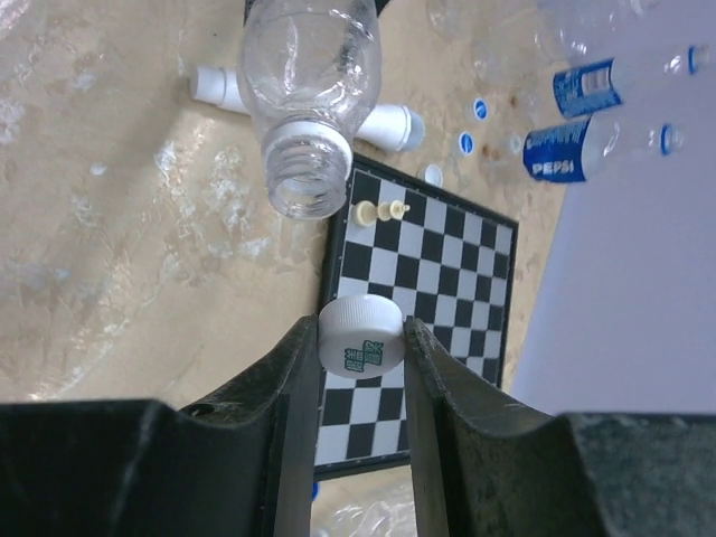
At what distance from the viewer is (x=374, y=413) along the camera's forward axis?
45.5 cm

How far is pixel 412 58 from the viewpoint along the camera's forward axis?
508mm

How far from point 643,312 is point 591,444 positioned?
69.3 centimetres

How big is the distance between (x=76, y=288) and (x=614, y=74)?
614 mm

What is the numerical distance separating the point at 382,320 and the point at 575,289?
0.651m

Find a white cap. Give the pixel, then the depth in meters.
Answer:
(360, 336), 0.134 meters

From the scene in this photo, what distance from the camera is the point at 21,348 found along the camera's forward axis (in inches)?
11.13

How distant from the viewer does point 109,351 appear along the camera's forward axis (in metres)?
0.315

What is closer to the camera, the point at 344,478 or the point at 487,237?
the point at 344,478

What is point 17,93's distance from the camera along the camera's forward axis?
278 millimetres

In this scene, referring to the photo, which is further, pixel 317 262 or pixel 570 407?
pixel 570 407

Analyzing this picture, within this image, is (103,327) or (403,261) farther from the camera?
(403,261)

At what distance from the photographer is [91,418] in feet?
0.109

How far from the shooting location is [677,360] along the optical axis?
0.559 meters

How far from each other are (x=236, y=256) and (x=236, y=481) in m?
0.344

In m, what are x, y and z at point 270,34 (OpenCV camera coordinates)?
(-0.034, -0.086, 0.155)

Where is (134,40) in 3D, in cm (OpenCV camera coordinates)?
(-17.1, -17.3, 32.1)

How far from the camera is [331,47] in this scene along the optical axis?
15.8 cm
